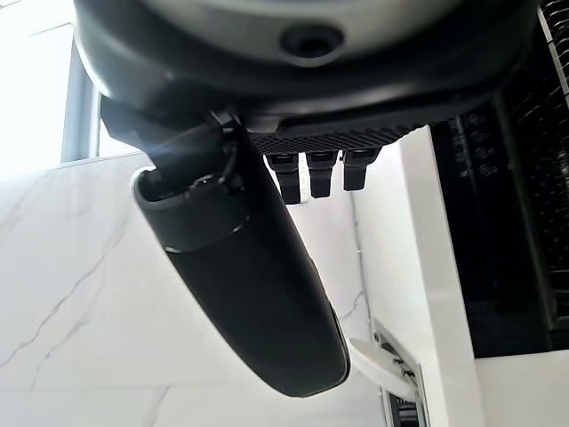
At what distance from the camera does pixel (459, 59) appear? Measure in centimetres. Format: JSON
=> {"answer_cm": 4.6}
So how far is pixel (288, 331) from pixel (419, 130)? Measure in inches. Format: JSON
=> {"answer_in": 16.2}
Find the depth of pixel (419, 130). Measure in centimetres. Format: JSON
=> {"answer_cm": 39.4}
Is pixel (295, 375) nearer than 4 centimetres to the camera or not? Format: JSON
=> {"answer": false}
